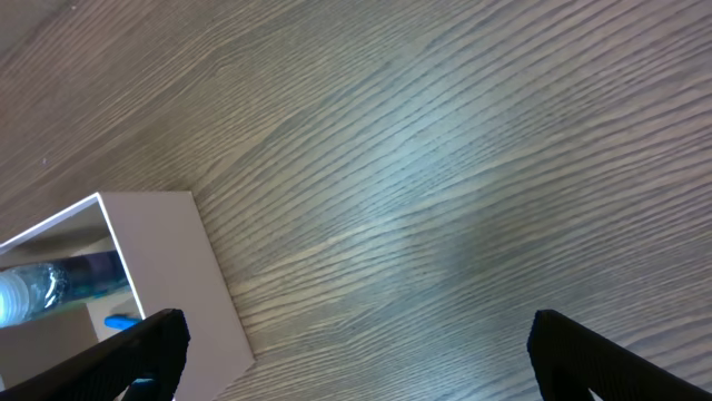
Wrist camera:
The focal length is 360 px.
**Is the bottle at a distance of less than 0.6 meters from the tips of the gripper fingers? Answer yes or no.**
yes

